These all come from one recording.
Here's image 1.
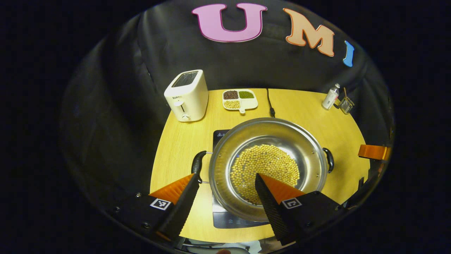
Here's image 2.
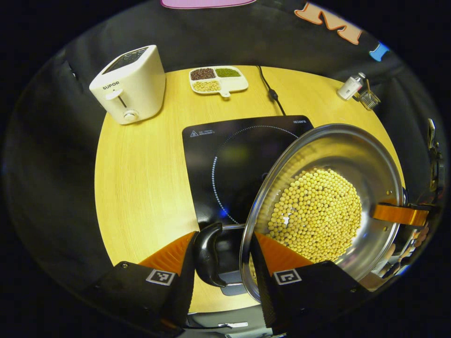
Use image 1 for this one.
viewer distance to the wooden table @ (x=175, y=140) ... 0.36 m.
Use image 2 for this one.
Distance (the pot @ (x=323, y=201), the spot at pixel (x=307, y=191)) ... 0.03 m.
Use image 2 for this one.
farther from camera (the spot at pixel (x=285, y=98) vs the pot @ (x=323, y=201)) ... The spot at pixel (x=285, y=98).
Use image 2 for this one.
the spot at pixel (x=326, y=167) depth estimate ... 0.18 m.
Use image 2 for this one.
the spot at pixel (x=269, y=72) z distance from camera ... 0.36 m.
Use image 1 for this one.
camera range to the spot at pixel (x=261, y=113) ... 0.40 m.
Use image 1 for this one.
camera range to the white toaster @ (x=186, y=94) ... 0.30 m.
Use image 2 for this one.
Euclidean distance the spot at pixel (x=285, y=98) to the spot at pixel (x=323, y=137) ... 0.24 m.
